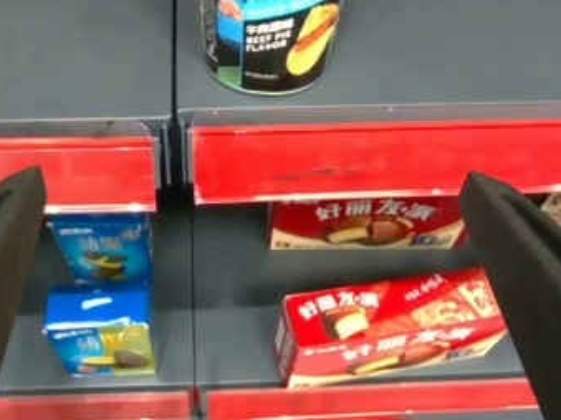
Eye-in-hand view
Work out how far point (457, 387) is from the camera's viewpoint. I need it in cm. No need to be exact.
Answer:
64
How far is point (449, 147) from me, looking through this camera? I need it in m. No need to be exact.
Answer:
0.30
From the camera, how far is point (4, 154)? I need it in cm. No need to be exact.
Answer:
26
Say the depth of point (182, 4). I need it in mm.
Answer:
328
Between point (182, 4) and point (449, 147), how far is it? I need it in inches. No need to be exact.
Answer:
7
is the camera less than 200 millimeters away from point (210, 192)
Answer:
no
